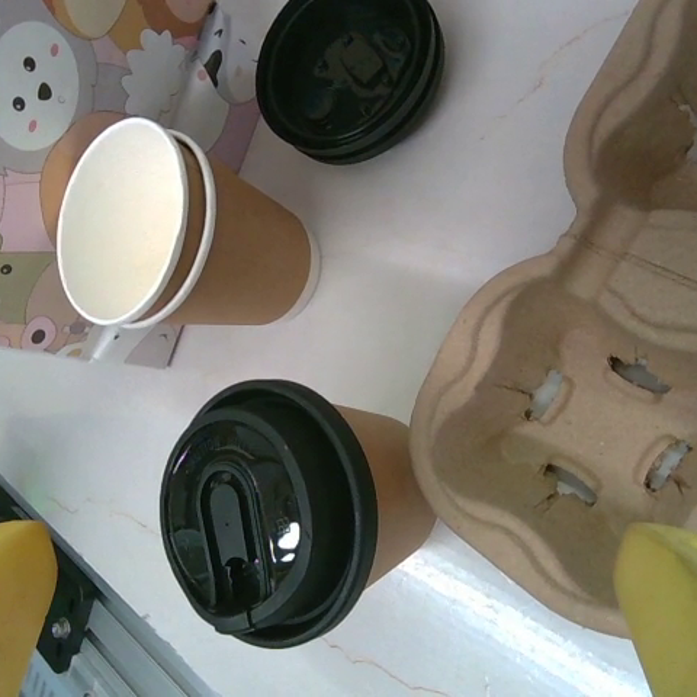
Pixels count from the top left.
Locate the lid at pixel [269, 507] in 3D relative to the camera. Output x, y, z in centimetres, where the axes are x forward, y right, z up.
(17.6, -1.8, -4.9)

What is the position of the cup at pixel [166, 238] expressed in the camera frame? Axes: x forward, y right, z up. Answer in centimetres.
(22.0, -6.2, 4.2)

